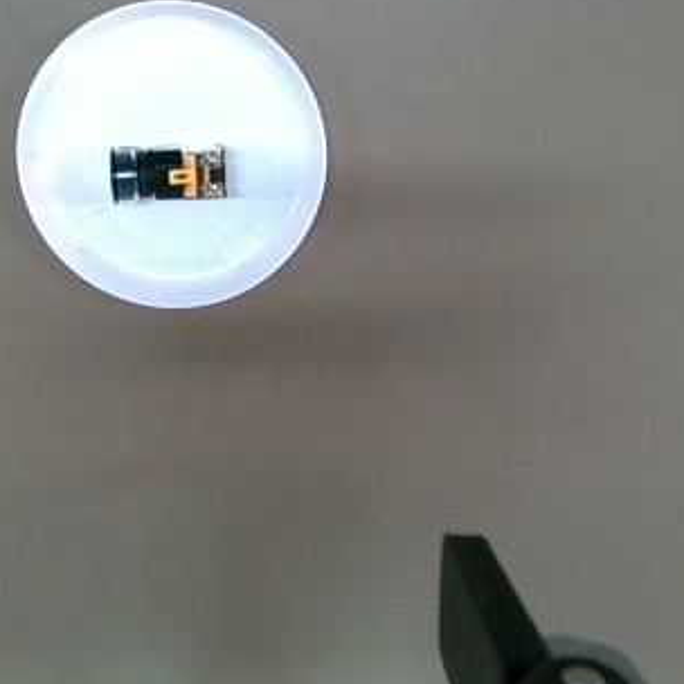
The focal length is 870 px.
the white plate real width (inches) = 7.3
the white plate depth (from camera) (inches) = 20.7
